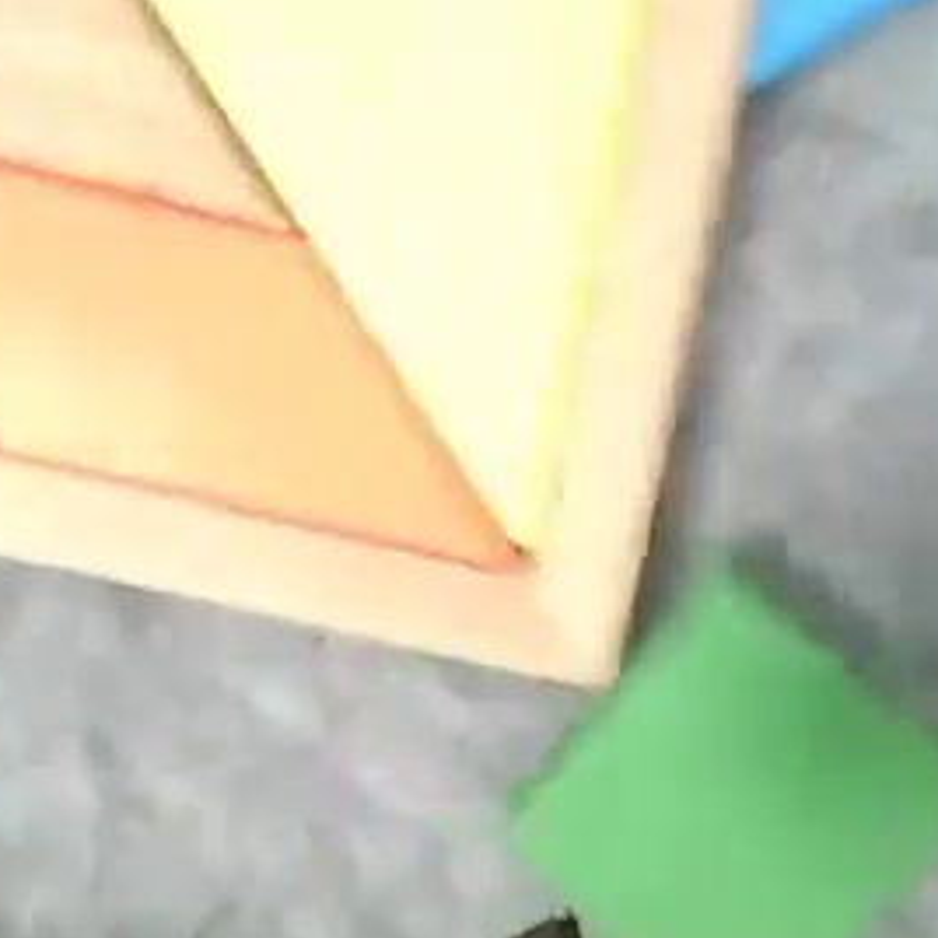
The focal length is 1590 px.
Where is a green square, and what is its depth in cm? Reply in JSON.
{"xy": [747, 806], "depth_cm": 16.0}
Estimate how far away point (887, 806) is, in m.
0.160
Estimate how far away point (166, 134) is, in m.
0.144
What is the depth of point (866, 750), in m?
0.158
